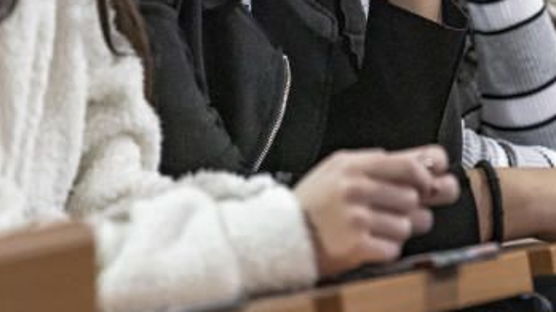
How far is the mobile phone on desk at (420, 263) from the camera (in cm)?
522.1
